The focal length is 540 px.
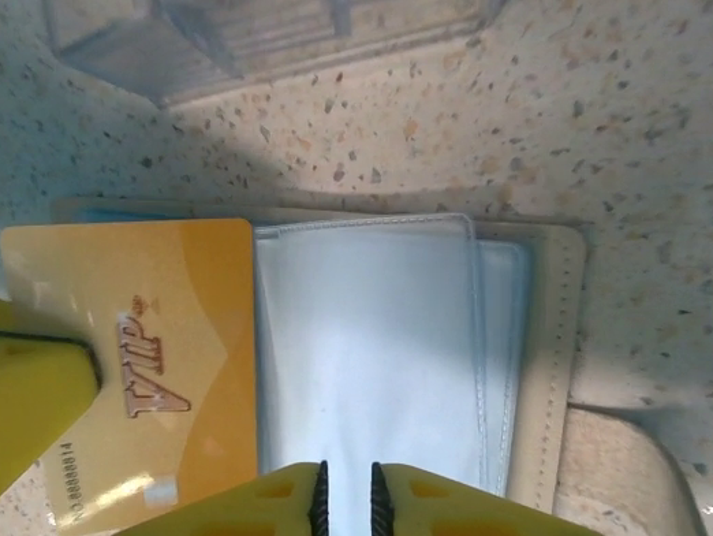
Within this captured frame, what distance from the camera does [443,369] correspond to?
5.18 inches

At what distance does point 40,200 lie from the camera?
7.05 inches

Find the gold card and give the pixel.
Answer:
(170, 324)

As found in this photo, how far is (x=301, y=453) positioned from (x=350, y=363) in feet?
0.107

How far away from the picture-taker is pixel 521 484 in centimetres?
13.0

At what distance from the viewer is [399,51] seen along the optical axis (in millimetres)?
124

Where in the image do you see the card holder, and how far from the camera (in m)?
(366, 367), 0.137 m

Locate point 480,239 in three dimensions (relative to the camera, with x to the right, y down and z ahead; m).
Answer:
(0.028, -0.006, 0.124)

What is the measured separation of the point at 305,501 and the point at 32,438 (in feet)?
0.245

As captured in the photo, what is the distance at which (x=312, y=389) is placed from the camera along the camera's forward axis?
0.143 meters

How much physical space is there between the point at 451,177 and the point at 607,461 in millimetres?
74

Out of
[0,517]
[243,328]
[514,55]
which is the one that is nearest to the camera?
[514,55]

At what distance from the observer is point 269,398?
0.483 ft

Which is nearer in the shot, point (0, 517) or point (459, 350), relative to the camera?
point (459, 350)

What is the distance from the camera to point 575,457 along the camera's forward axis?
124 millimetres

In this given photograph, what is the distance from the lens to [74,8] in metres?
0.158

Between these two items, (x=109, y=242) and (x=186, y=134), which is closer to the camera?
(x=109, y=242)

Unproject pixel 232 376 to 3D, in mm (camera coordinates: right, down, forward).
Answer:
(-33, 29, 139)
